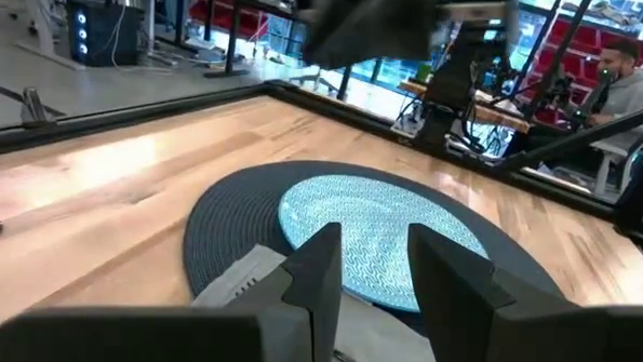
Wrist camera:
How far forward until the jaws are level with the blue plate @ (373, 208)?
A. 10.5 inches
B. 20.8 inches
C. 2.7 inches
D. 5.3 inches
A
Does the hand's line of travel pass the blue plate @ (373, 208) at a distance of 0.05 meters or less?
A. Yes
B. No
B
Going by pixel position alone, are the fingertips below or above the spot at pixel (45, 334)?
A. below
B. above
B
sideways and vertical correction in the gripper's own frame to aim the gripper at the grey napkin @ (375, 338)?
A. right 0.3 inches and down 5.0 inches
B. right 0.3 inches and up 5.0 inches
A
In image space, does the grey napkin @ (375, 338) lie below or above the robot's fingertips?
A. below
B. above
A
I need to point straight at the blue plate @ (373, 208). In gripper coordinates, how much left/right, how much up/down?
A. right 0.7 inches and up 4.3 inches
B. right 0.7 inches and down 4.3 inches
B
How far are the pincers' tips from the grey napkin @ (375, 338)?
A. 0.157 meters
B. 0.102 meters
A
